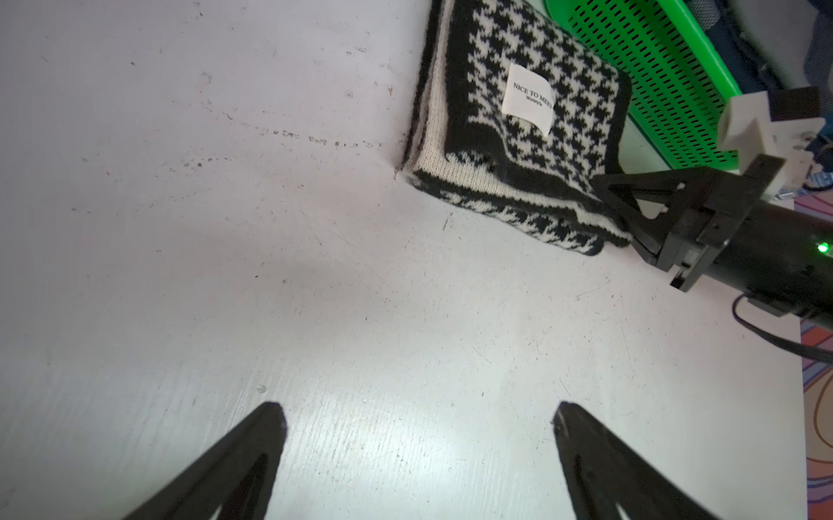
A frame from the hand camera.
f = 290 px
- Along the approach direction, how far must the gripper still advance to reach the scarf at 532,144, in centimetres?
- 18.5 centimetres
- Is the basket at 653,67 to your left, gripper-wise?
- no
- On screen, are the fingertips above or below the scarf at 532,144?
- below
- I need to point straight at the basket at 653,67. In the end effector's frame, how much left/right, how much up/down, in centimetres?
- 24.6 centimetres right and 11.6 centimetres up
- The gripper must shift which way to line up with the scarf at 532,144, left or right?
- right
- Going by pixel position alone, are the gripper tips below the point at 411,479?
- no
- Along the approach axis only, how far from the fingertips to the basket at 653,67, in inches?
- 11.4 inches
